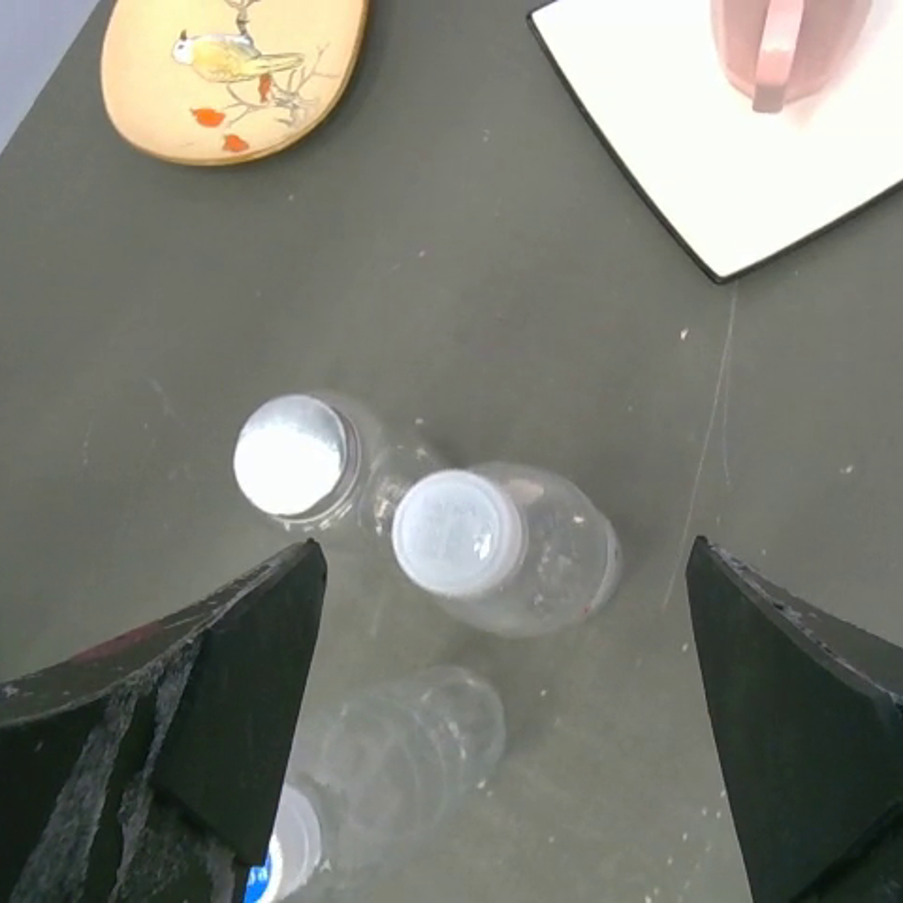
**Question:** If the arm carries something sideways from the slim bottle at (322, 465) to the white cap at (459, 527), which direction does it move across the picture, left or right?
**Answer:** right

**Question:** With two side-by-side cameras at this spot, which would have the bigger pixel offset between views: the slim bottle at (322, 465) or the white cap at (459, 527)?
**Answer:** the white cap

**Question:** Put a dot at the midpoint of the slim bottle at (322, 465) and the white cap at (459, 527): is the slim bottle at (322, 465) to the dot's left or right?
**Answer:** left

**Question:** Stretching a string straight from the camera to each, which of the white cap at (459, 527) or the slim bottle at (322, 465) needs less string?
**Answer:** the white cap

